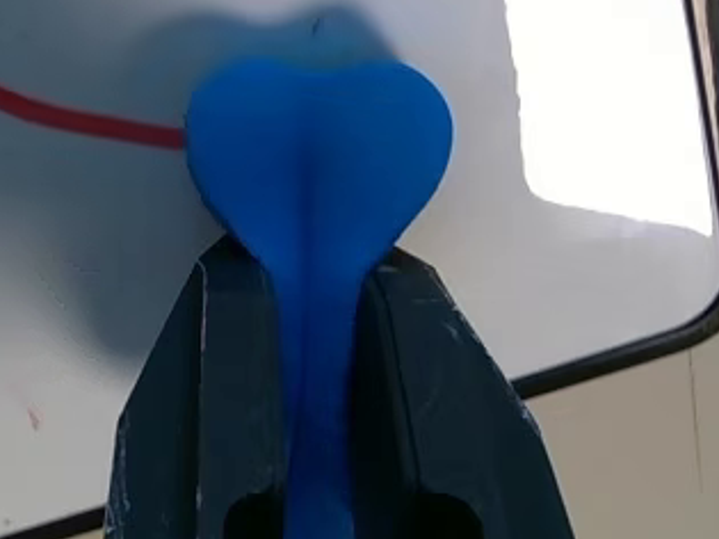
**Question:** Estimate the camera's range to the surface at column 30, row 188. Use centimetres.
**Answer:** ~12.6 cm.

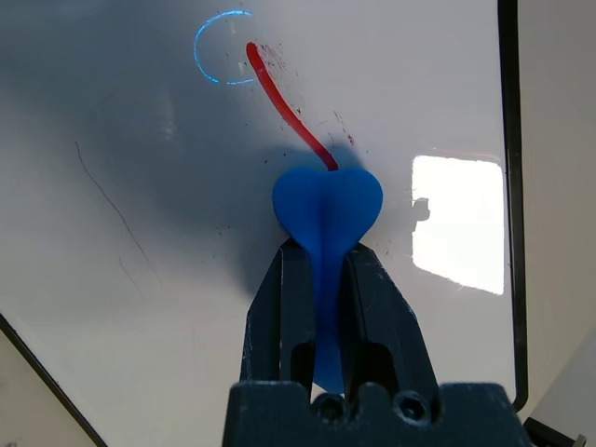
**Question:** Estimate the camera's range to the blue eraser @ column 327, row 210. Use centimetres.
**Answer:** ~11.0 cm.

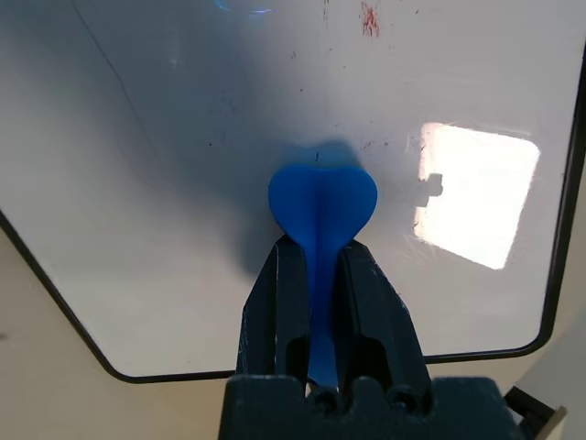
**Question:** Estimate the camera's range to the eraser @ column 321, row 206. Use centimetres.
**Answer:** ~10.6 cm.

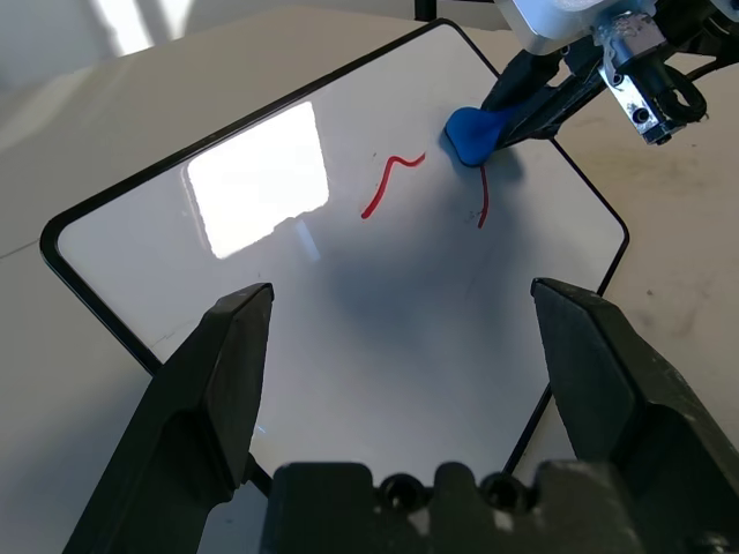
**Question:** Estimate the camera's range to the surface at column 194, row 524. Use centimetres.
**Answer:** ~7.7 cm.

